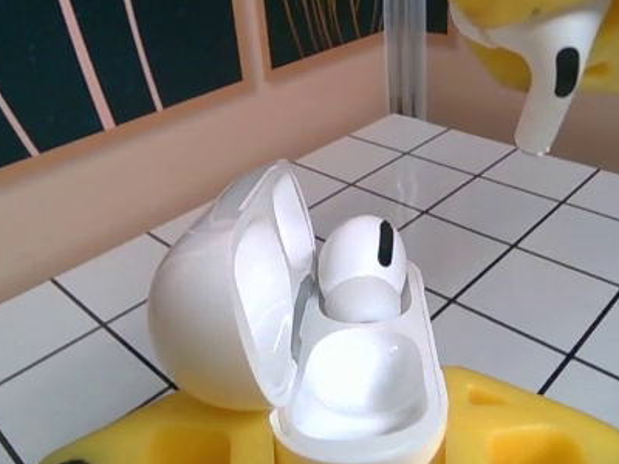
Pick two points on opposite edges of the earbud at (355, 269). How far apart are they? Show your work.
Physical size ≈ 1.5 cm
Edge pixels: (318, 269), (406, 269)
Size in pixels = 406 − 318 = 88 px
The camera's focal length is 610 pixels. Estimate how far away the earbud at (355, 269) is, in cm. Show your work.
Depth = focal length × physical size ÷ size in pixels = 610 × 1.5 ÷ 88 = 10.4 cm
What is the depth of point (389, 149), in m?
0.76
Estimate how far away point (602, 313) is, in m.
0.47
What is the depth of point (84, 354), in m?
0.46
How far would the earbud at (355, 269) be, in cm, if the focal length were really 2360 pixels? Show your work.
Depth = focal length × physical size ÷ size in pixels = 2360 × 1.5 ÷ 88 = 40.2 cm
